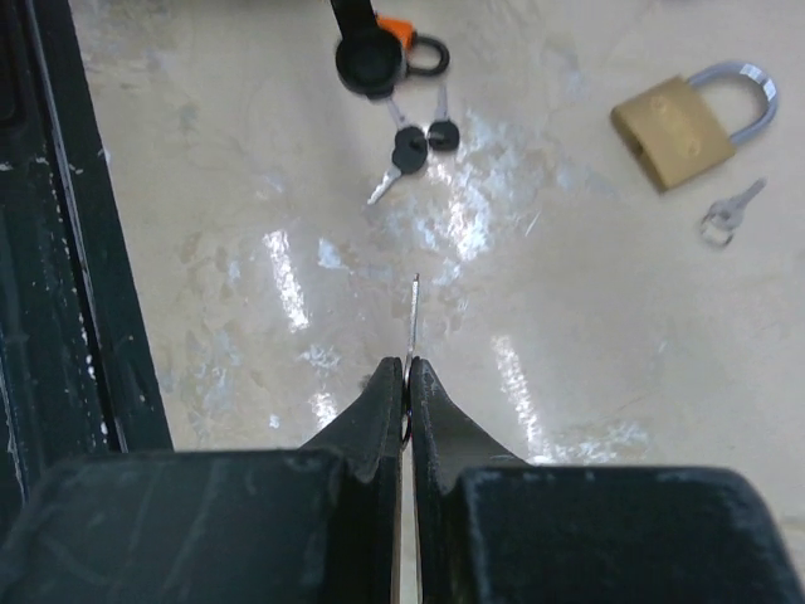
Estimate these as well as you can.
Q: What's the yellow OPEL padlock's width in cm?
A: 6.4
Q: Can you tell how far the yellow OPEL padlock is from the camera in cm?
A: 31.8
Q: Okay, and how long is the yellow OPEL padlock in cm?
A: 10.3
